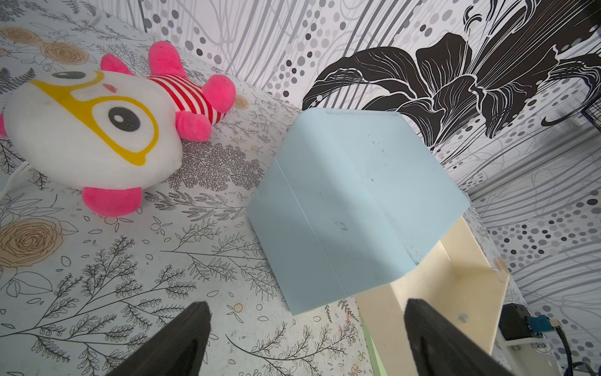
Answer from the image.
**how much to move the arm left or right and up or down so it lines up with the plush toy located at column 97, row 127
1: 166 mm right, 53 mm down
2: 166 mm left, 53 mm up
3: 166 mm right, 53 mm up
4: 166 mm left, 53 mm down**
2

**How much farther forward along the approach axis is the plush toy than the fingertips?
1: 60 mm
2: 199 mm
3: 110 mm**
3

